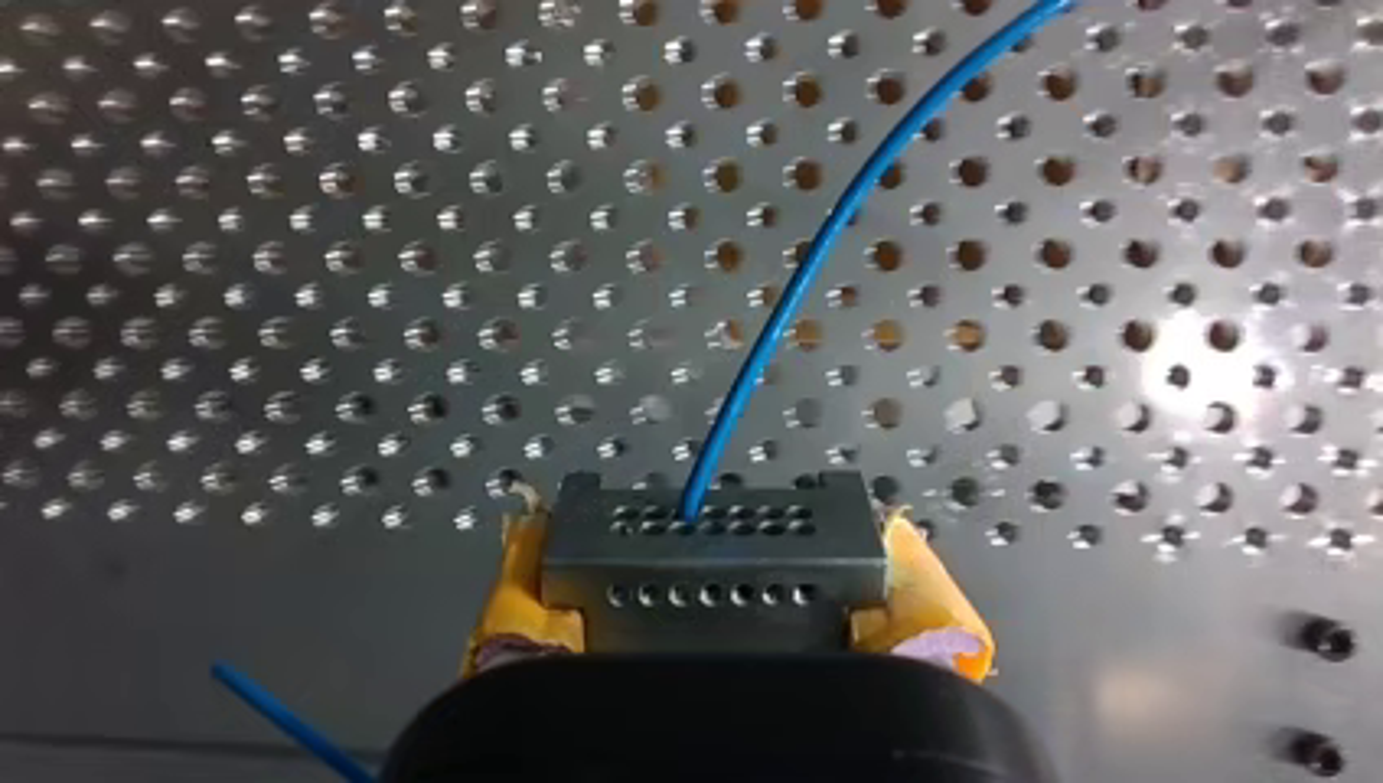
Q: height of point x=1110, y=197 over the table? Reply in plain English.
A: Measured up from the table, point x=1110, y=197 is at 0.0 centimeters.
